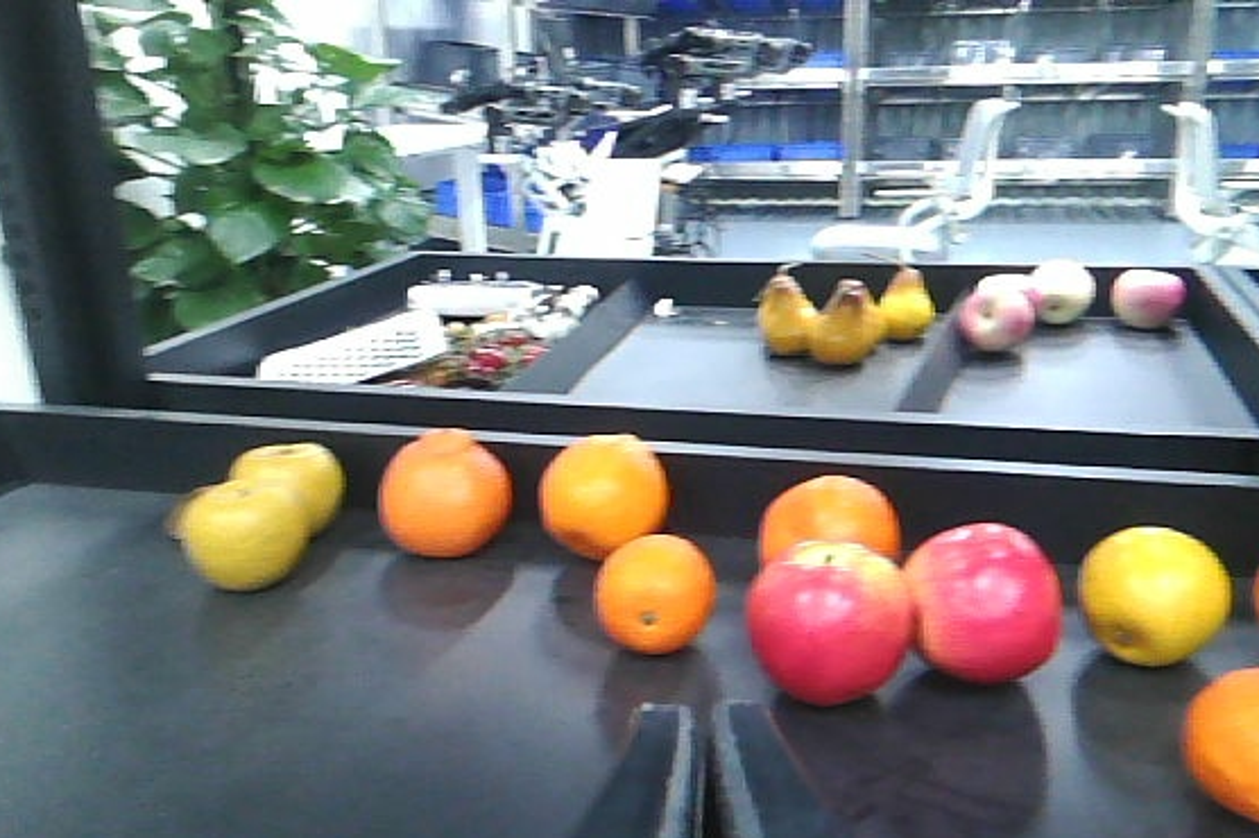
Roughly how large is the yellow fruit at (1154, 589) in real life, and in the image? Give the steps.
Physical size ~ 8.3 cm
Opposite edges: (1154, 526), (1154, 664)
Apparent size = 664 - 526 = 138 px
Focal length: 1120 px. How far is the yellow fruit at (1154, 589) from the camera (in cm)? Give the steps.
Depth = focal length * physical size / apparent size = 1120 * 8.3 / 138 = 67.4 cm
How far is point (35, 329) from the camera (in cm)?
102.2
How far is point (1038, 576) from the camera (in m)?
0.642
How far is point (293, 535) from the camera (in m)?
0.826
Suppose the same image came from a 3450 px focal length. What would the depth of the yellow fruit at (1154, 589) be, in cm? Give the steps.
Depth = focal length * physical size / apparent size = 3450 * 8.3 / 138 = 207.5 cm
